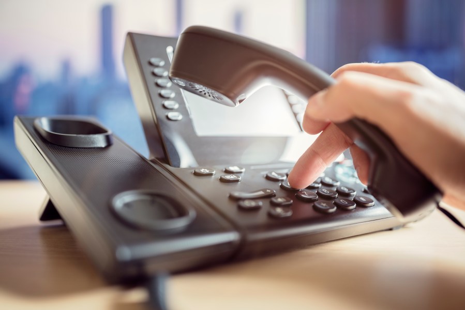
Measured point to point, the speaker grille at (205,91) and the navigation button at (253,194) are 7.8 cm apart.
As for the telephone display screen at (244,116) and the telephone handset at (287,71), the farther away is the telephone display screen.
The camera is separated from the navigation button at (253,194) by 29.2 cm.
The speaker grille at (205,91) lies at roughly 33.1 cm from the camera.
